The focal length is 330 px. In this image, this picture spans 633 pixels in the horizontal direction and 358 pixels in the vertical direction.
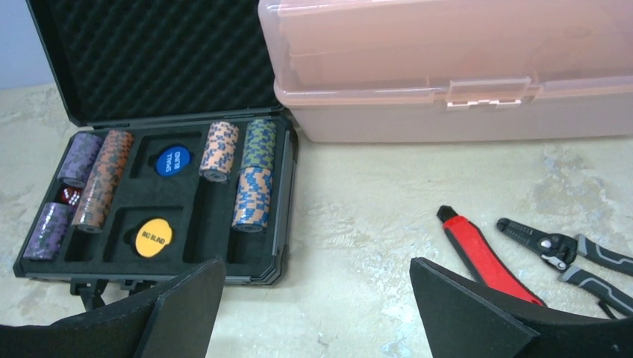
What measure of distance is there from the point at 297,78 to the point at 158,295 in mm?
279

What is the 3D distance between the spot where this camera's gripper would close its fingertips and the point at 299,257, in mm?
252

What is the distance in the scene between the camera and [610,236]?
34.3 centimetres

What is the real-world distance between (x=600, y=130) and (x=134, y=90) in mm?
596

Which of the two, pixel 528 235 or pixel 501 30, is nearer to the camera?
pixel 501 30

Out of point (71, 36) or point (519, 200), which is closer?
point (519, 200)

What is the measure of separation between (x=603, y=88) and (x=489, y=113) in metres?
0.10

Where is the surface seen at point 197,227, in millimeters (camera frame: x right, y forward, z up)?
(-151, 390, -53)

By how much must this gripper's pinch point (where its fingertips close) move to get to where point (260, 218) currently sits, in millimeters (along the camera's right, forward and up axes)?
(-65, 207, -3)

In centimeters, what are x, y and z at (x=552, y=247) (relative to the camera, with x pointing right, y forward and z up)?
(24.4, 33.9, -6.9)

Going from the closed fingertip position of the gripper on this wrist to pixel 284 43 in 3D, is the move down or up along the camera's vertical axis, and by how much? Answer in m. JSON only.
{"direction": "up", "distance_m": 0.164}

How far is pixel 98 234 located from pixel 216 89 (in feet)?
0.79

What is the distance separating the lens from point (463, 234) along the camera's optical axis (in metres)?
0.35

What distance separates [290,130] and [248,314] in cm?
22.8

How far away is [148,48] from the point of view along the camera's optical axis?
430mm

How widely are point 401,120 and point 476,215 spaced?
14.1 centimetres

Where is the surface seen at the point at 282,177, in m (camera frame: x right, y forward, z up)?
(-0.047, 0.384, 0.006)

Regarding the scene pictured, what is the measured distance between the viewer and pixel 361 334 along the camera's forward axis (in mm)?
344

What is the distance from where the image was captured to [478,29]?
0.27 m

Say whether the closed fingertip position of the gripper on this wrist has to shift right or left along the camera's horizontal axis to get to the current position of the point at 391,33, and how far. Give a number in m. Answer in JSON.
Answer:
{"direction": "right", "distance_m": 0.062}

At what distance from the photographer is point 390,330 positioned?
341mm

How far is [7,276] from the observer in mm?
449

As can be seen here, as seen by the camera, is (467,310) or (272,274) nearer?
(467,310)

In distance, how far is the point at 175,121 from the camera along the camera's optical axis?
0.45 metres

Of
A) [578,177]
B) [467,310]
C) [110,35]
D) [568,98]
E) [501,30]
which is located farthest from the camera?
[110,35]

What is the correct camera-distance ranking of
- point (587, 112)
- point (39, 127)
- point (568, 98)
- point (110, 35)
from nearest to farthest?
point (568, 98) → point (587, 112) → point (110, 35) → point (39, 127)

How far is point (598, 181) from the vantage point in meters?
0.37
